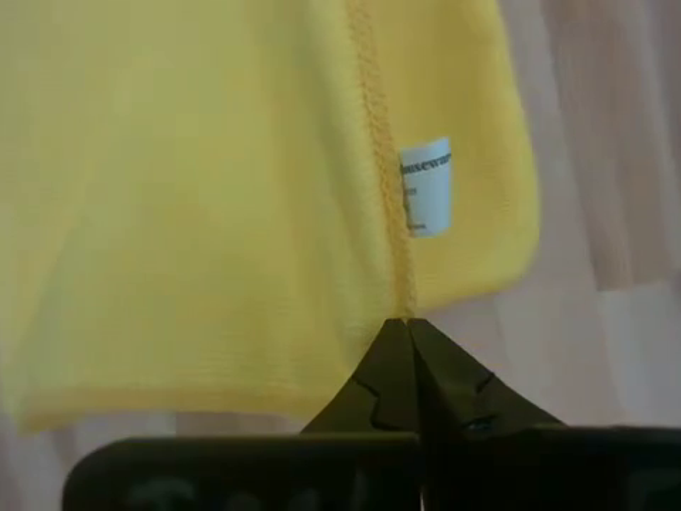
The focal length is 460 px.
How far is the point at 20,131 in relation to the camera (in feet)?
0.510

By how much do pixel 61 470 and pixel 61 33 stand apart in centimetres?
15.5

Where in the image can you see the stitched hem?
[399, 290]

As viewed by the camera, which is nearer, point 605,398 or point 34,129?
point 34,129

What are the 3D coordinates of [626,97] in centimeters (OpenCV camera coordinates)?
(11.5, -6.3, 17.9)

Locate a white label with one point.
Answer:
(427, 185)

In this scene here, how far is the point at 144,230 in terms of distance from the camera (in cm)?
15.3

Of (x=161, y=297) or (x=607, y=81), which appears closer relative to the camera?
(x=161, y=297)

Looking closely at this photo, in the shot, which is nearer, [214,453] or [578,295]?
[214,453]

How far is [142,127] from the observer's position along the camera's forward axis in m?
0.153

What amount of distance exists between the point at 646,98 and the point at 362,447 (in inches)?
8.05

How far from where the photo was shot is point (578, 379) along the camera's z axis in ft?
0.606

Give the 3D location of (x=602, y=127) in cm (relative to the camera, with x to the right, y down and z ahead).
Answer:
(10.5, -5.1, 17.9)

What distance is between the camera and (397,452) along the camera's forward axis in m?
0.035

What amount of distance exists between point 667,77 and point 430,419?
0.606ft

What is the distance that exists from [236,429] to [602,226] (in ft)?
0.540

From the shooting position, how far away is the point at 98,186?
154 mm

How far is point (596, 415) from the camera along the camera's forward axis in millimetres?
186

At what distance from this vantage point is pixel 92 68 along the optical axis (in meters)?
0.154
